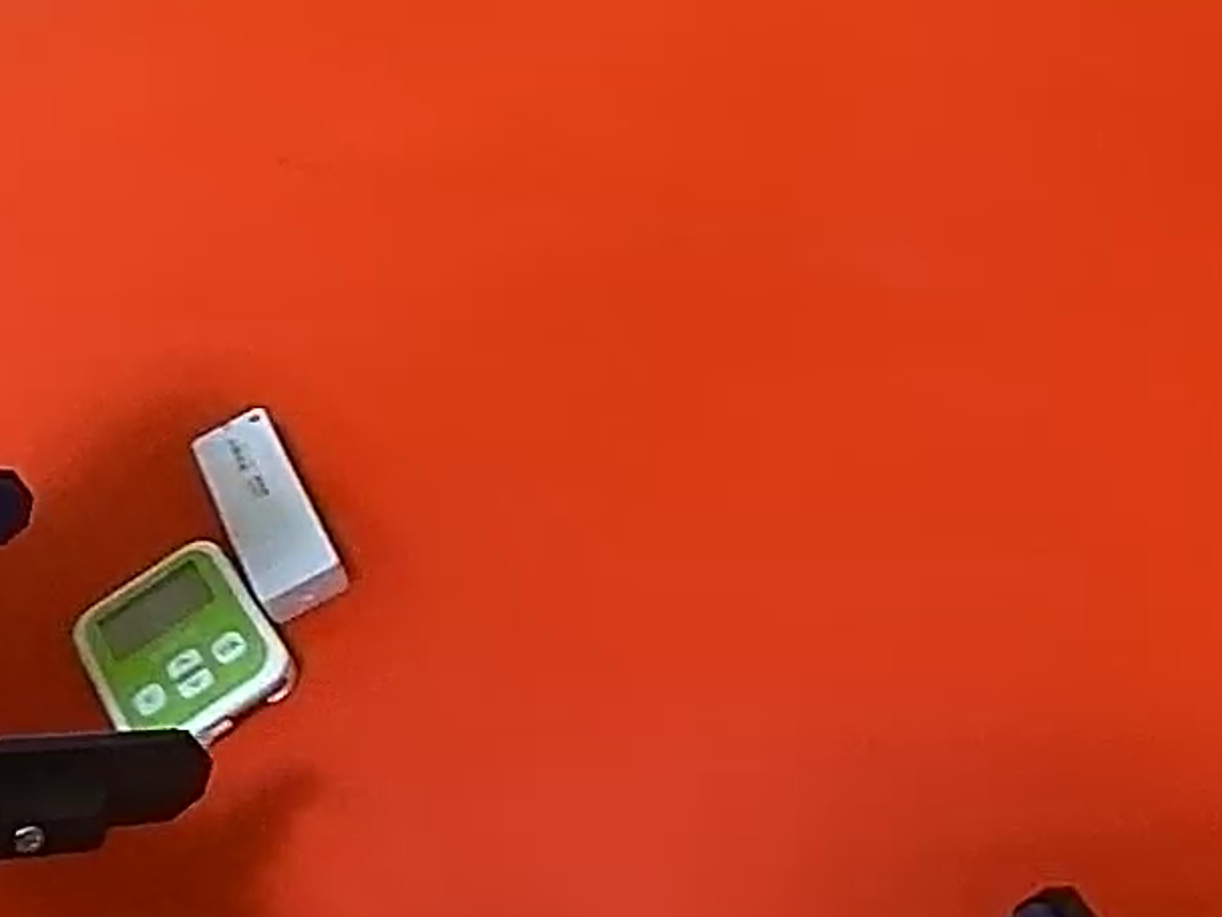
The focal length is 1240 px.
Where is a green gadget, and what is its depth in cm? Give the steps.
Position in the image: (177, 650)
Edges: (103, 702), (258, 605)
Size in pixels = sqrt((258 - 103)^2 + (702 - 605)^2) = 183 px
True size ≈ 4.0 cm
Depth = focal length * true size / size in pixels = 1240 * 4.0 / 183 = 27.1 cm
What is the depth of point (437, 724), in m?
0.240
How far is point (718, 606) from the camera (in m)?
0.241
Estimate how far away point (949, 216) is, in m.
0.293
